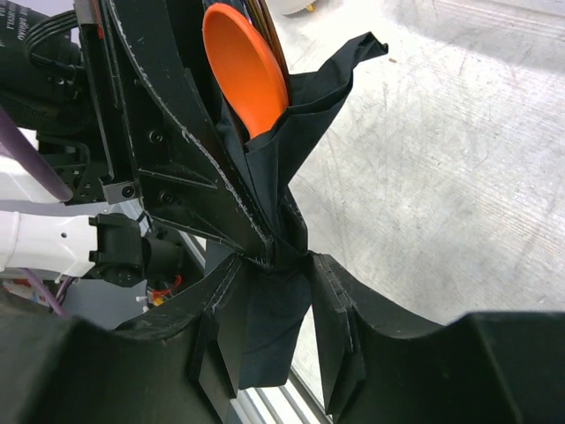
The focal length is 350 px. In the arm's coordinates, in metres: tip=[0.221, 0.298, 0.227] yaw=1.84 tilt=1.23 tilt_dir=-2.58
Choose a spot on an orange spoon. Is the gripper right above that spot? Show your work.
Orange spoon: at (244, 65)
Where the gripper would land: (428, 280)
Gap right in the picture ≈ 0.032 m (measured in the arm's xy plane; from this camera angle, the point appears left of the landing spot)
Gap up in the picture ≈ 0.047 m
Picture right, in the arm's axes = (cos(yaw), sin(yaw)) = (cos(1.84), sin(1.84)) = (-0.266, 0.964)
Picture up, in the arm's axes = (-sin(yaw), cos(yaw)) = (-0.964, -0.266)
Move = gap right · picture right + gap up · picture up = 0.032 · (-0.266, 0.964) + 0.047 · (-0.964, -0.266) = (-0.054, 0.018) m
Target = tip + move = (0.221, 0.298) + (-0.054, 0.018) = (0.167, 0.316) m
Distance to move = √((-0.054)² + 0.018²) = 0.057 m
Lined up (within 0.02 m)? 0.057 ≥ 0.02, so no
